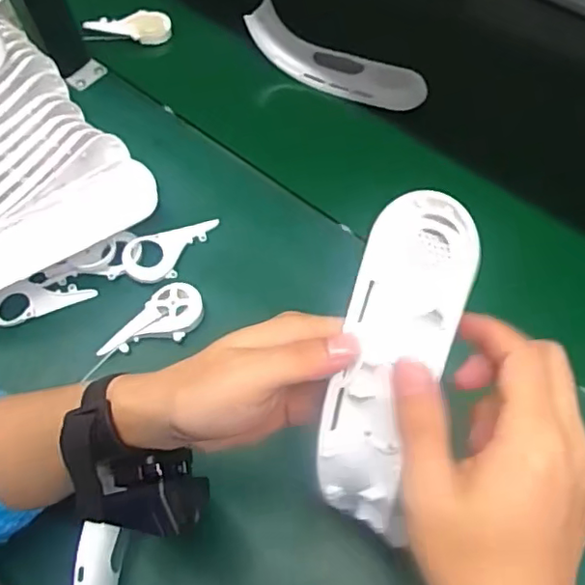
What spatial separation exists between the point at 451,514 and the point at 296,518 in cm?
23.8

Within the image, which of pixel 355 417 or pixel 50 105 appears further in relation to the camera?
pixel 50 105

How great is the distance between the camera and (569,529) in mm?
235

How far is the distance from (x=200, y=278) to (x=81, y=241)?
105 millimetres

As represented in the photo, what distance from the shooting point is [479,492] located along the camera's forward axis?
23.3 centimetres

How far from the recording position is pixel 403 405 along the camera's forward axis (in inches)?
9.71

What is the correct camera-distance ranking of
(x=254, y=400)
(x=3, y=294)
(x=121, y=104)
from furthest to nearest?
(x=121, y=104)
(x=3, y=294)
(x=254, y=400)

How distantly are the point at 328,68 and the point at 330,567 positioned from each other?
489 millimetres

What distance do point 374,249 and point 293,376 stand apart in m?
0.07

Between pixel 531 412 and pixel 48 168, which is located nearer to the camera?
pixel 531 412

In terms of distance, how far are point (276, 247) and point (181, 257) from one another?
0.09 meters

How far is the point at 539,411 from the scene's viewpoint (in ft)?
0.77

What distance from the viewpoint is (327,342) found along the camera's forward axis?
11.17 inches

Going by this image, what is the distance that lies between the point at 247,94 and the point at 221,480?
47.0cm

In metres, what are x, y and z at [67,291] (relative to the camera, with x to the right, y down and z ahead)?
(-0.199, -0.001, 0.523)

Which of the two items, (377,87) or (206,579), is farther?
(377,87)

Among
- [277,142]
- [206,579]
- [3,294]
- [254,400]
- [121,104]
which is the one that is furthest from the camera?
[277,142]

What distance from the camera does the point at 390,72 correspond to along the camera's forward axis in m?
0.63

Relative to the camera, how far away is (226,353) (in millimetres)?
285

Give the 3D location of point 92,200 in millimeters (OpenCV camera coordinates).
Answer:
(-174, -80, 514)

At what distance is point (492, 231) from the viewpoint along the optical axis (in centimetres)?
58.0

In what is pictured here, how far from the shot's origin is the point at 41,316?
51.7cm

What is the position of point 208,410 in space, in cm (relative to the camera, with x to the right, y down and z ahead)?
(-4.0, 5.6, 28.3)
